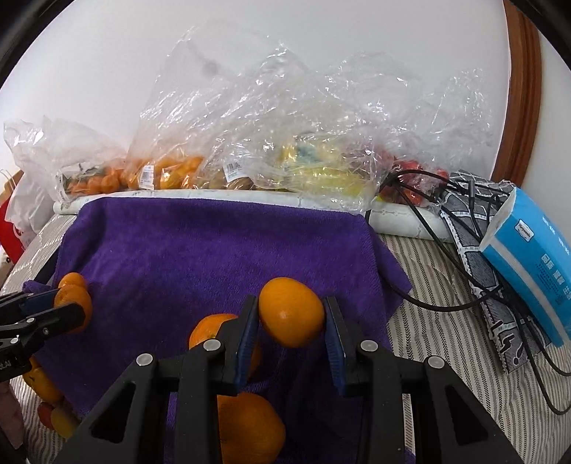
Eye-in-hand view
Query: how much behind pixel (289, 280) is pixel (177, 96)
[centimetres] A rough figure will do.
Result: 15 centimeters.
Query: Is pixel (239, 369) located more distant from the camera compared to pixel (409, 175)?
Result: No.
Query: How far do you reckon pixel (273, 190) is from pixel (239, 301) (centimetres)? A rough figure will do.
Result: 12 centimeters.
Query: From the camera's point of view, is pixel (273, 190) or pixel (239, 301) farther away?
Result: Pixel (273, 190).
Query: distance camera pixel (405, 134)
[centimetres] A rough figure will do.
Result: 23 centimeters.
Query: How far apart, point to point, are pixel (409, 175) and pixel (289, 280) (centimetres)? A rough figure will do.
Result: 18 centimeters.
